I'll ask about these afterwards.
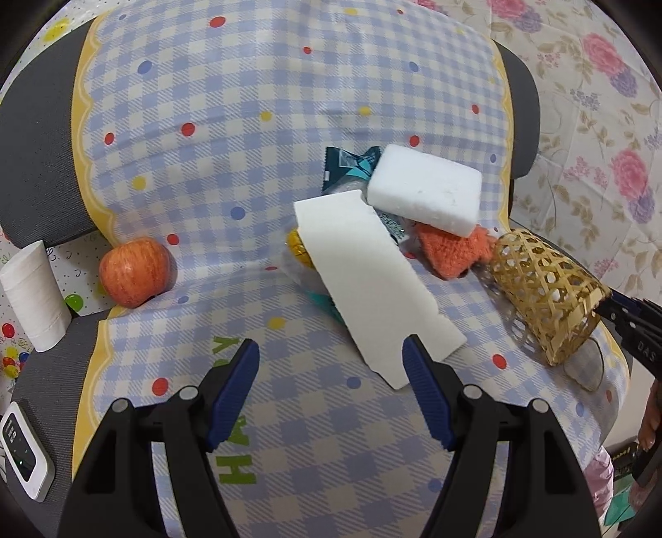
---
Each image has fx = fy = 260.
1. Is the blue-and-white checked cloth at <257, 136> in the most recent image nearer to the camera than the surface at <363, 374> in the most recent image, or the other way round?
Of the two, the surface at <363, 374> in the most recent image and the blue-and-white checked cloth at <257, 136> in the most recent image, the one nearest the camera is the surface at <363, 374> in the most recent image.
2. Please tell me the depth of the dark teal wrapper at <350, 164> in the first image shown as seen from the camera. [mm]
Relative to the camera, the dark teal wrapper at <350, 164> in the first image shown sits at a depth of 249 mm.
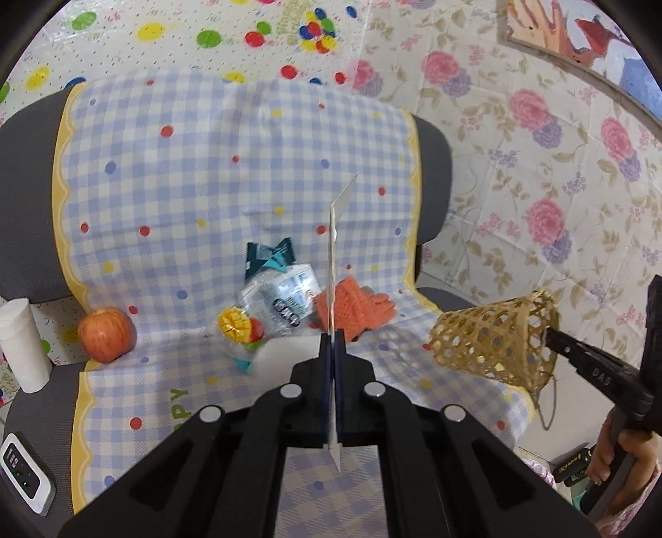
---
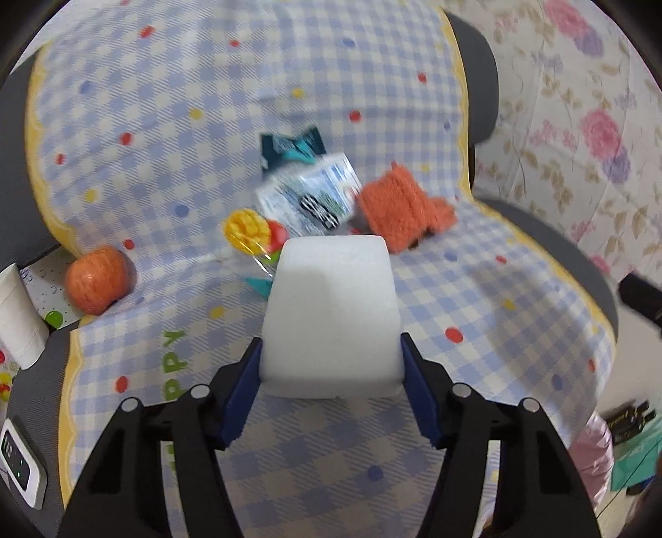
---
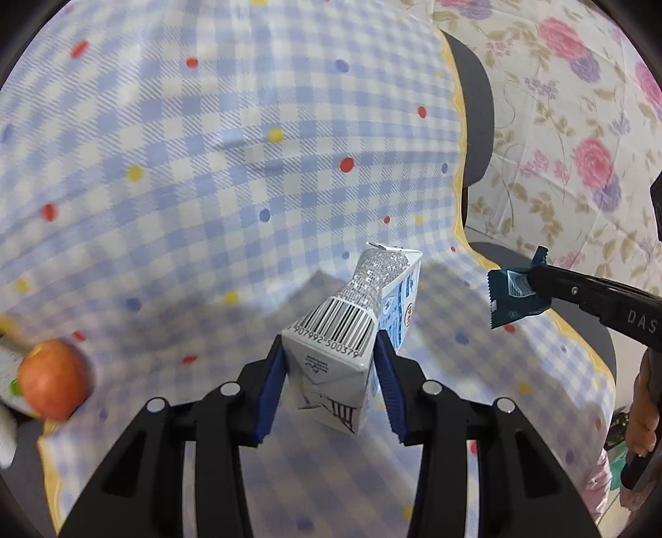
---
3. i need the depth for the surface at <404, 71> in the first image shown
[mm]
From the lens, the surface at <404, 71> in the first image shown is about 215 mm away.
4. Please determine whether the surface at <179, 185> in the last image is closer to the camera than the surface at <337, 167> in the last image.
Yes
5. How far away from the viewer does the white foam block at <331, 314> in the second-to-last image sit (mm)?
By my estimate, the white foam block at <331, 314> in the second-to-last image is 122 mm from the camera.
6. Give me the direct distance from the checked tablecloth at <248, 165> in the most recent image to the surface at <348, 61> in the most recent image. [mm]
The distance separating the checked tablecloth at <248, 165> in the most recent image and the surface at <348, 61> in the most recent image is roughly 151 mm.
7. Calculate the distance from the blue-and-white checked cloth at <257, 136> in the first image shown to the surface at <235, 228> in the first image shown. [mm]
The blue-and-white checked cloth at <257, 136> in the first image shown and the surface at <235, 228> in the first image shown are 98 mm apart.
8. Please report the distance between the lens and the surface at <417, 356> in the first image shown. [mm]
Along the camera's viewing axis, the surface at <417, 356> in the first image shown is 95 mm out.
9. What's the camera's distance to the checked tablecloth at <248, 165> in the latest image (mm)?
Along the camera's viewing axis, the checked tablecloth at <248, 165> in the latest image is 181 mm out.
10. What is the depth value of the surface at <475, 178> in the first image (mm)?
The z-distance from the camera to the surface at <475, 178> in the first image is 203 mm.
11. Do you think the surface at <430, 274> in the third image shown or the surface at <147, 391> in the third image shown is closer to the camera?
Of the surface at <430, 274> in the third image shown and the surface at <147, 391> in the third image shown, the camera is closer to the surface at <147, 391> in the third image shown.
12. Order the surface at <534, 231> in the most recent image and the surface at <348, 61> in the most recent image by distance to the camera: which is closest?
Comparing the surface at <534, 231> in the most recent image with the surface at <348, 61> in the most recent image, the nearer to the camera is the surface at <348, 61> in the most recent image.
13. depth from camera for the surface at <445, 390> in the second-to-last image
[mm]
The z-distance from the camera to the surface at <445, 390> in the second-to-last image is 75 mm.
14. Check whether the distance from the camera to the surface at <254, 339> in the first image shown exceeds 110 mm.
Yes
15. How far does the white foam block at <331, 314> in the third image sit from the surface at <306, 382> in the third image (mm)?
The straight-line distance between the surface at <306, 382> in the third image and the white foam block at <331, 314> in the third image is 36 mm.
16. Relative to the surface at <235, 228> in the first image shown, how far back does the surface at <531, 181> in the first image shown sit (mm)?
The distance from the camera to the surface at <531, 181> in the first image shown exceeds that to the surface at <235, 228> in the first image shown by 177 mm.
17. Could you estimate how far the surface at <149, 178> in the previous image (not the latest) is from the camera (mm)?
The z-distance from the camera to the surface at <149, 178> in the previous image (not the latest) is 187 mm.
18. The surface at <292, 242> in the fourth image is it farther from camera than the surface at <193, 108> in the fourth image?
Yes
